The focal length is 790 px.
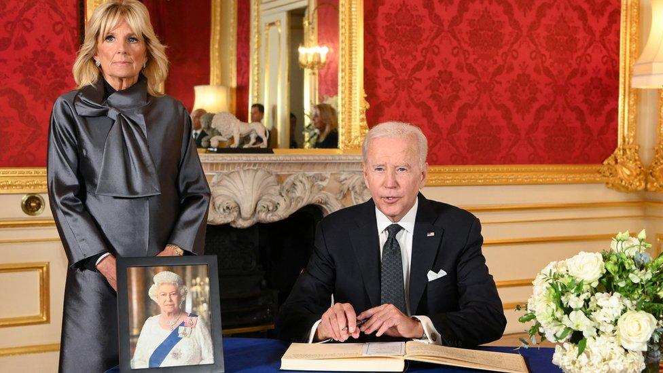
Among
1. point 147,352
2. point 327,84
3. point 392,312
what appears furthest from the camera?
point 327,84

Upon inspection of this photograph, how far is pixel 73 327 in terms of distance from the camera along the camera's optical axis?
238 cm

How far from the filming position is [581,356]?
1631mm

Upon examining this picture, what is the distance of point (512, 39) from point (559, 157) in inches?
35.6

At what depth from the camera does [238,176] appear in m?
4.38

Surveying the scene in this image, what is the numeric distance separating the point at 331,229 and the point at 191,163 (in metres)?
0.51

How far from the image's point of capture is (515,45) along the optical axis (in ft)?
17.5

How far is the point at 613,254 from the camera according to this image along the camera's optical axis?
66.2 inches

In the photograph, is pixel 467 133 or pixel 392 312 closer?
pixel 392 312

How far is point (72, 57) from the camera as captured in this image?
13.6 ft

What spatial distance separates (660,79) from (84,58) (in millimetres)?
3706

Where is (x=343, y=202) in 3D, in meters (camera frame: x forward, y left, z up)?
(4.77, -0.07, -0.10)

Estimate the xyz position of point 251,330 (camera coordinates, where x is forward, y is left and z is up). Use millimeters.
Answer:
(4703, 481, -861)

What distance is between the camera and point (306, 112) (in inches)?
182

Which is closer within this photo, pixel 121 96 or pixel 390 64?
pixel 121 96

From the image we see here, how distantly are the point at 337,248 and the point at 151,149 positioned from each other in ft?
2.18

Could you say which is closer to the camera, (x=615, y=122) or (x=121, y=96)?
(x=121, y=96)

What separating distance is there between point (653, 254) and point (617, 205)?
48 cm

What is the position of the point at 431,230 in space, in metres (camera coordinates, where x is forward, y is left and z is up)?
(2.47, -0.31, -0.14)

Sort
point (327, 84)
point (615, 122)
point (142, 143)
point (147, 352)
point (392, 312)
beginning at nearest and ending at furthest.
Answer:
point (147, 352), point (392, 312), point (142, 143), point (327, 84), point (615, 122)

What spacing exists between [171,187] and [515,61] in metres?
3.41

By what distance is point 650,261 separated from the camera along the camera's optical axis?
1.67m

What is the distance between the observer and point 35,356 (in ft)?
13.5
